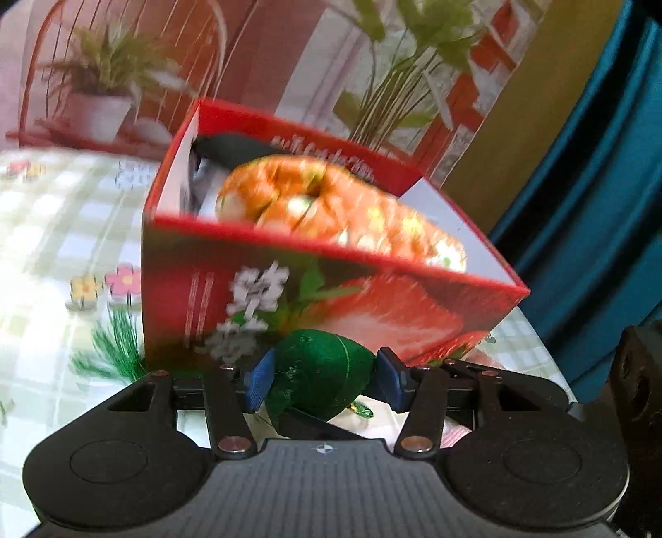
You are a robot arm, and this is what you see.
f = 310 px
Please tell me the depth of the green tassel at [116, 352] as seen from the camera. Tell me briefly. The green tassel at [116, 352] sits about 17.7 centimeters away.
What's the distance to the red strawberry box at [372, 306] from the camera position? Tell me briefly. Roughly 18.5 centimeters.
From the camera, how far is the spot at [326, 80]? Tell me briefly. 44.3 centimeters.
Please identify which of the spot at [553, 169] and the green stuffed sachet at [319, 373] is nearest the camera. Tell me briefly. The closer one is the green stuffed sachet at [319, 373].
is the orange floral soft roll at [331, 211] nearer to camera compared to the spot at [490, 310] yes
